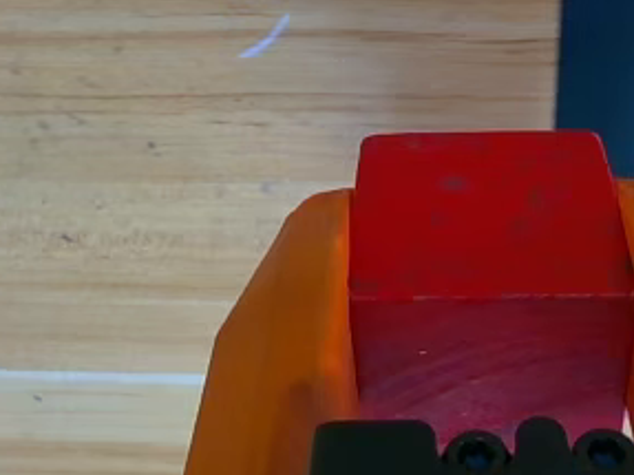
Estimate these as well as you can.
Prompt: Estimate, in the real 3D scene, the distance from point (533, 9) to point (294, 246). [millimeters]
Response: 78 millimeters

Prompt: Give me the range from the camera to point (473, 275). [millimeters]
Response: 118 millimeters

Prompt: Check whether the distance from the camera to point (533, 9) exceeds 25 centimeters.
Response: no

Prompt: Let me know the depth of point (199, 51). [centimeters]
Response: 18.3 centimeters

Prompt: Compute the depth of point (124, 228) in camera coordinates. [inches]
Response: 8.4 inches

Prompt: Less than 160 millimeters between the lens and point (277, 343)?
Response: yes

